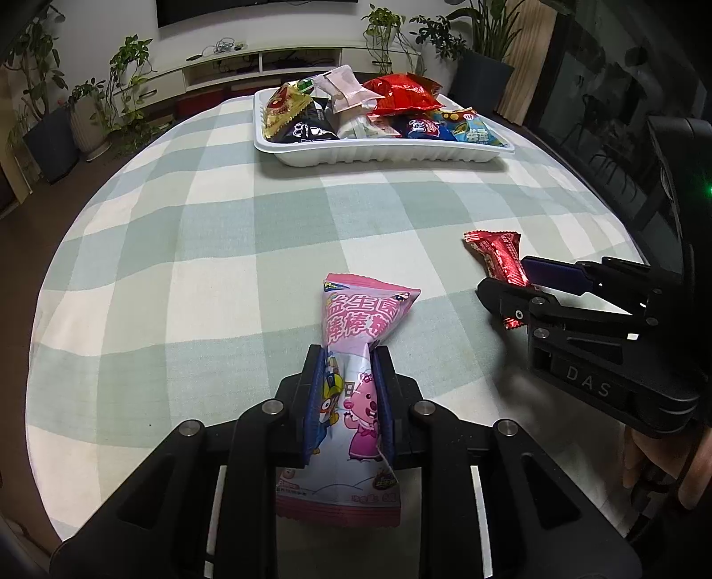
Q1. I'd like the distance from the camera to the spot at pixel 285,413. Give it in centimeters.
A1. Around 6.9 cm.

Q2. What's the distance between the spot at pixel 292,494 and the spot at pixel 285,413? Give it in centimeters.
A2. Around 3.2 cm.

Q3. Can you tell how far the spot at pixel 497,437 is from the camera? Give it in centimeters.
A3. The camera is 5.7 cm from the spot at pixel 497,437.

Q4. What's the spatial distance between the spot at pixel 423,348 and the spot at pixel 544,224? Give it in centimeters.
A4. They're about 18.7 cm apart.

Q5. Tell me which of the spot at pixel 292,494 and the spot at pixel 371,356 is more distant from the lens.
A5. The spot at pixel 371,356.

